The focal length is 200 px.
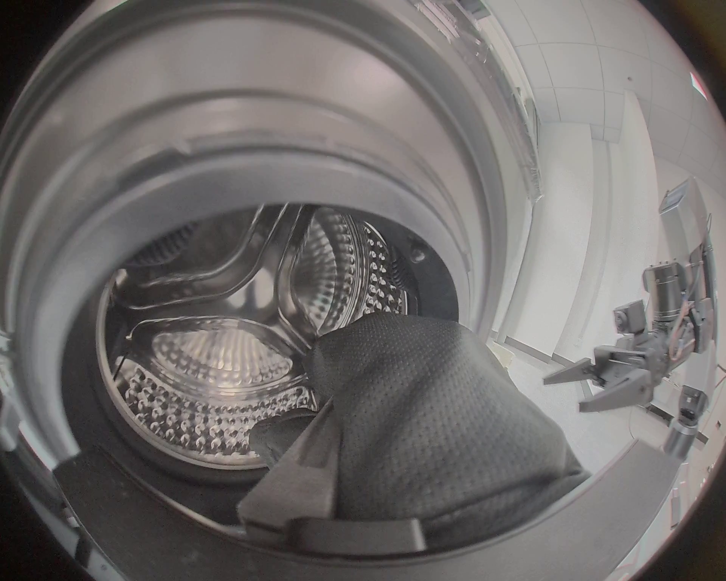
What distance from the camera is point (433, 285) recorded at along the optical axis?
0.146m

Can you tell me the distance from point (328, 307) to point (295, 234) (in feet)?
0.612

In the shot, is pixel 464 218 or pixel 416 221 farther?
pixel 464 218

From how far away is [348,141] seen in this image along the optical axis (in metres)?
0.061

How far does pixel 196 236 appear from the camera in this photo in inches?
9.68

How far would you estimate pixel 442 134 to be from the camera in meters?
0.085

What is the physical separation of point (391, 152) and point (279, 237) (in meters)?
0.288

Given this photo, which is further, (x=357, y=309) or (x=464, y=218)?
(x=357, y=309)

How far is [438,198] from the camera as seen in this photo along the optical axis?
101mm

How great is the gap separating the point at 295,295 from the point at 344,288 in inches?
4.97

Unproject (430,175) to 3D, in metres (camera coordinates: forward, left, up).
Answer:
(0.093, -0.036, 0.062)

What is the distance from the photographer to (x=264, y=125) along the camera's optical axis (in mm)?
43

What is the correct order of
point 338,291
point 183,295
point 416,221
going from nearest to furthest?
1. point 416,221
2. point 183,295
3. point 338,291

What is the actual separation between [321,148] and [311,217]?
0.323 metres

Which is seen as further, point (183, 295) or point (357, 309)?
point (357, 309)

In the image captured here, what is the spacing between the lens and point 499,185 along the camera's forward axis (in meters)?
0.128

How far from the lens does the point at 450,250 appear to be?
0.112 metres

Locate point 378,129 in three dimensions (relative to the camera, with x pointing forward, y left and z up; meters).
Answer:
(0.067, -0.006, 0.067)

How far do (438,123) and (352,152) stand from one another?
6.2 cm

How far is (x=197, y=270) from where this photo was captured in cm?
25.3

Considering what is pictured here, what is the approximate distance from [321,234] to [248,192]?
1.153 ft

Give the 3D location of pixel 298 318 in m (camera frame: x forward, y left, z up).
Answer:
(0.390, 0.134, -0.059)

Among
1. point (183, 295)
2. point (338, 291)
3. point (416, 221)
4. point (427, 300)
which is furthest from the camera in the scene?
point (338, 291)
